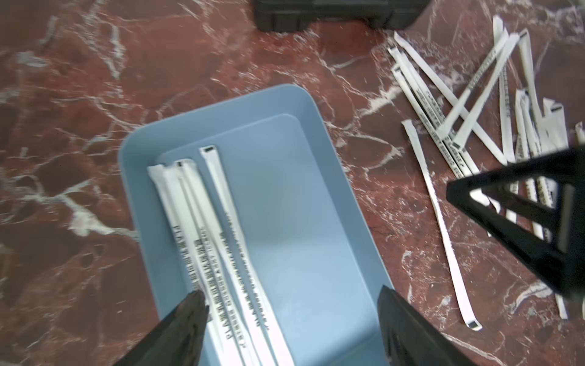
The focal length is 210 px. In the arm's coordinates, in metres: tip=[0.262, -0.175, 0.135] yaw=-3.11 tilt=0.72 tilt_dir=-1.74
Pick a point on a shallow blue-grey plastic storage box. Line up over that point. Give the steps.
Shallow blue-grey plastic storage box: at (313, 252)
Going straight down, the gripper lands at: (271, 263)
Offset right in the picture ≈ 0.044 m
Offset up in the picture ≈ 0.010 m
Picture right, in the arm's axes = (cos(yaw), sin(yaw)) = (cos(-3.11), sin(-3.11)) = (-1.000, -0.032)
Picture up, in the arm's axes = (-sin(yaw), cos(yaw)) = (0.032, -1.000)
Move = offset right · picture right + offset up · picture up = 0.044 · (-1.000, -0.032) + 0.010 · (0.032, -1.000) = (-0.044, -0.011) m
Goal = tip + move = (0.262, -0.175) + (-0.044, -0.011) = (0.218, -0.186) m
Length of the move = √((-0.044)² + (-0.011)²) = 0.045 m
Lined up already (within 0.02 m)? 0.045 ≥ 0.02, so no
